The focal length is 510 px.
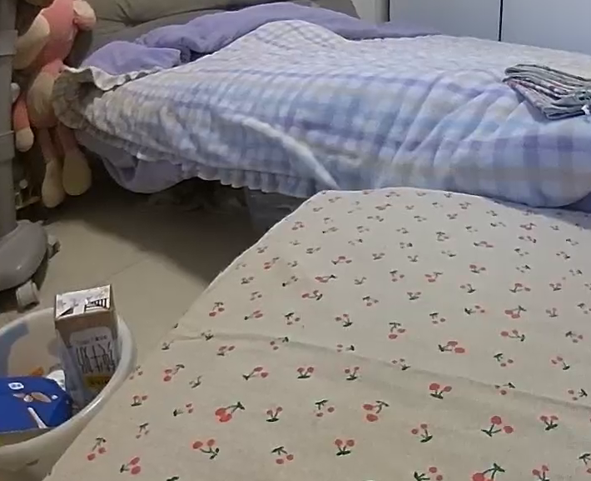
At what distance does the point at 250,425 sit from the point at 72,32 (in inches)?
66.29

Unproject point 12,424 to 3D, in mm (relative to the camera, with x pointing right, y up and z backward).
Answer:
(-216, -117, -323)

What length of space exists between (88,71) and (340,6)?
55.96 inches

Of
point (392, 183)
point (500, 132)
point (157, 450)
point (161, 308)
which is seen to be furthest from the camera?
point (161, 308)

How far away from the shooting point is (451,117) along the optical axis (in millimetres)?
623

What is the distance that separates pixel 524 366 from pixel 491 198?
29.0 centimetres

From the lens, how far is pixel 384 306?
371mm

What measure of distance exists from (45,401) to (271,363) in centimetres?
20.3

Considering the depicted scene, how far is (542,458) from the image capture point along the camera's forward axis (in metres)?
0.223

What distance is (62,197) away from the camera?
1.678 metres

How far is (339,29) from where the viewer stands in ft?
5.734

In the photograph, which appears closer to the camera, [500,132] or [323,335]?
[323,335]

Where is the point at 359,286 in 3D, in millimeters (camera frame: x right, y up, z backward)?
(50, -36, -401)

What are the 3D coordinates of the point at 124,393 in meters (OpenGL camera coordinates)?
(-0.122, -0.098, -0.332)

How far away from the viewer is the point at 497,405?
26.4 centimetres

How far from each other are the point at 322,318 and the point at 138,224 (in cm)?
123.1

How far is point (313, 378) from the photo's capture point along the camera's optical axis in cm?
30.7

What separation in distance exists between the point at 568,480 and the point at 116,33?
1.885 metres

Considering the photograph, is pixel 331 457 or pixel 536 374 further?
pixel 536 374

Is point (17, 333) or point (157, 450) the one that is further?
point (17, 333)

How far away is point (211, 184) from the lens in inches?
59.34

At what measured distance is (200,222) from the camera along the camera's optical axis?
1.427 meters

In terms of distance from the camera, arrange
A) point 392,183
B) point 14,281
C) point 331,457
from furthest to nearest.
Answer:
point 14,281 → point 392,183 → point 331,457
